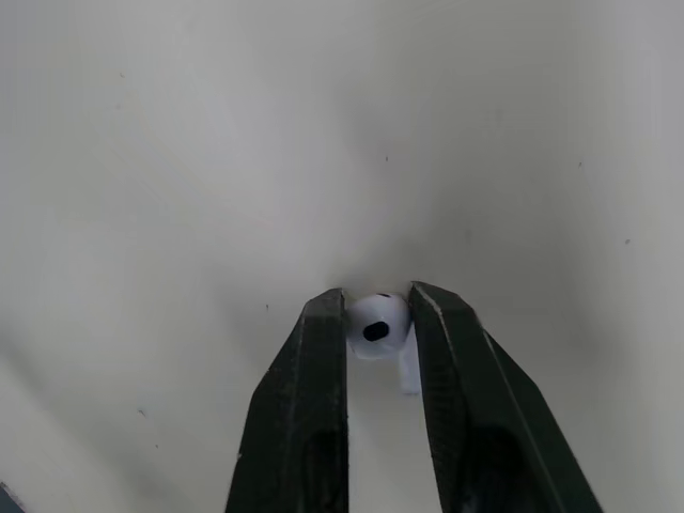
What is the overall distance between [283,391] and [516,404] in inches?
1.42

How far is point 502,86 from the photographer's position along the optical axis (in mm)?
91

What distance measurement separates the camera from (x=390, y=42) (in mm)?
87

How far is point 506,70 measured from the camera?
9.0cm

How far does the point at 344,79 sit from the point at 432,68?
0.019m

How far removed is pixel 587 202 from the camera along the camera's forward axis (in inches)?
3.98

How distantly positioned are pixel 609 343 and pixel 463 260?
50mm

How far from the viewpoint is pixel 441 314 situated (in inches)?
3.04

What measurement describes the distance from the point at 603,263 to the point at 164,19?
11.9 centimetres

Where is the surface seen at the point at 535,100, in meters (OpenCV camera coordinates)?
(0.043, -0.035, 0.092)

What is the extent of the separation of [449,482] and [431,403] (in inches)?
0.54

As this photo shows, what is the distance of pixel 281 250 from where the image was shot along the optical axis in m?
0.103

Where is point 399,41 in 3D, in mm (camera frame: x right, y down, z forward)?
(12, -45, 87)

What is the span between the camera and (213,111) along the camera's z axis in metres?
0.092

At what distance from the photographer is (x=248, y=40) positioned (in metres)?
0.087

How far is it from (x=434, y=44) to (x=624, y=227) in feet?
0.216

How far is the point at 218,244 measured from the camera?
10.4 cm

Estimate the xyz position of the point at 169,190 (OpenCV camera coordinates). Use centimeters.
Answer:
(-4.2, -1.6, 9.9)
